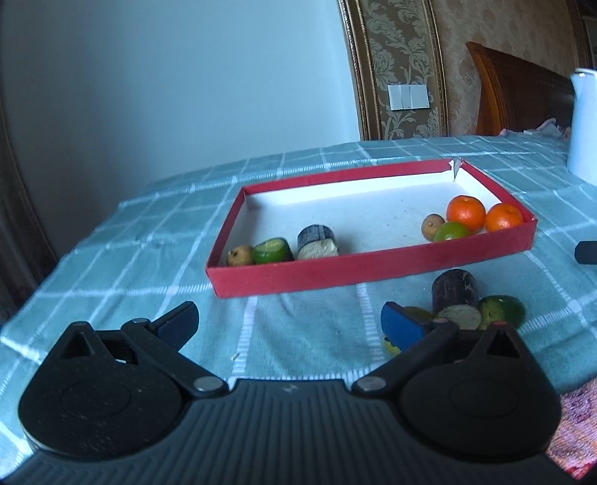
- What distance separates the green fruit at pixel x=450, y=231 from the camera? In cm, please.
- roughly 20.8 cm
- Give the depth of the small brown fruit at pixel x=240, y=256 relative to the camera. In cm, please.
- roughly 23.9 cm
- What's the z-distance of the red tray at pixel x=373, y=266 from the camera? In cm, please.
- roughly 20.7 cm
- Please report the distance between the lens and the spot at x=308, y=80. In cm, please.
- roughly 78.8 cm
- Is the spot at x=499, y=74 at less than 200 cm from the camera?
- yes
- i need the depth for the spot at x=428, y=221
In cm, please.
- roughly 24.2 cm
